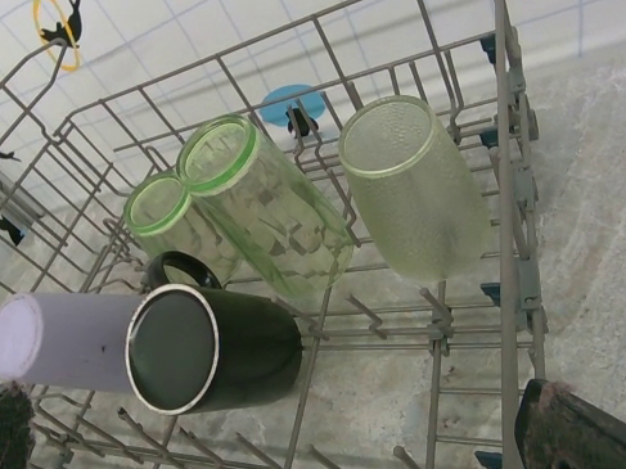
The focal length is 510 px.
Question: If a pointer moved straight across the picture from left to right, would it pass the black mug located at (232,347) before the lavender tumbler located at (58,341)?
Answer: no

Question: If a divider is placed between the lavender tumbler located at (58,341) and the black mug located at (232,347), on which side of it in the image does the lavender tumbler located at (58,341) end up, right or left?
Answer: left

